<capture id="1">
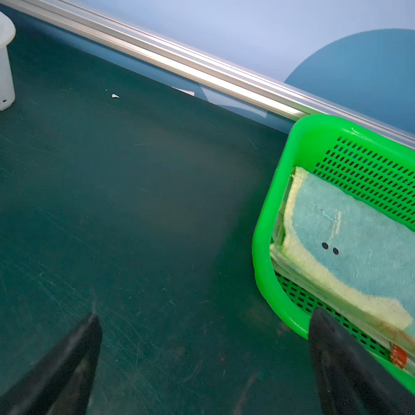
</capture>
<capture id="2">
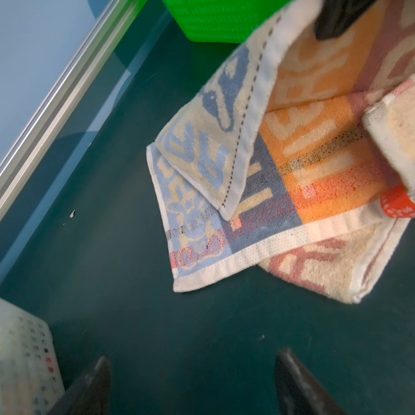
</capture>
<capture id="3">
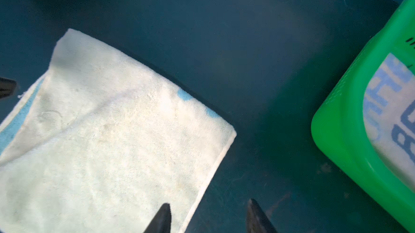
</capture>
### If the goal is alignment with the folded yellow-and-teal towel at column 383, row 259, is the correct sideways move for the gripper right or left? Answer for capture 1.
right

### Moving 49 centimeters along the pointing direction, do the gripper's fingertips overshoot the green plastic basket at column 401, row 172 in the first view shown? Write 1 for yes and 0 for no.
1

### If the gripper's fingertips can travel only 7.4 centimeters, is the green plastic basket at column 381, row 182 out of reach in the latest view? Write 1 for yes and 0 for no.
1

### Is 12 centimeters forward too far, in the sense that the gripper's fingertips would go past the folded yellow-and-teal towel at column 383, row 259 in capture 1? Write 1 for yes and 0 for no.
0

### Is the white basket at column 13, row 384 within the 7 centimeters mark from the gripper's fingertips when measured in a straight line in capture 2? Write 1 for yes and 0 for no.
0

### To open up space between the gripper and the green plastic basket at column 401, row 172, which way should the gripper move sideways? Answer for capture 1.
left

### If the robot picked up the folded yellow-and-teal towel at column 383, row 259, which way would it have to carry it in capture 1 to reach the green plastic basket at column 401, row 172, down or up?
up

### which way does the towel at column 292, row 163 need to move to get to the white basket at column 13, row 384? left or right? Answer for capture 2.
left

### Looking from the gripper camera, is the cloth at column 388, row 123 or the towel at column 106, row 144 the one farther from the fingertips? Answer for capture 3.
the cloth

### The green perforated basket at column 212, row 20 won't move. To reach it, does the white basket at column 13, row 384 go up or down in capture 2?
up

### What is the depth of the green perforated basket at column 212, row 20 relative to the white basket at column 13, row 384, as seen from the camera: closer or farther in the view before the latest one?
farther

